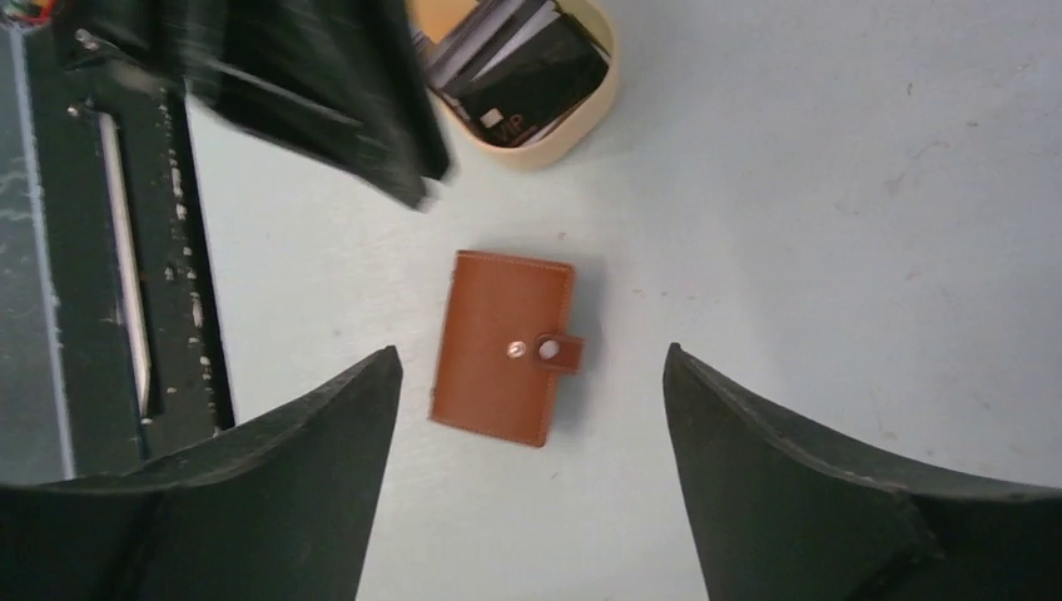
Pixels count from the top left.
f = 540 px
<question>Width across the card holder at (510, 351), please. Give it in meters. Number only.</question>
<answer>0.082</answer>
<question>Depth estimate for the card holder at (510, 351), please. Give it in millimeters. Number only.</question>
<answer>304</answer>
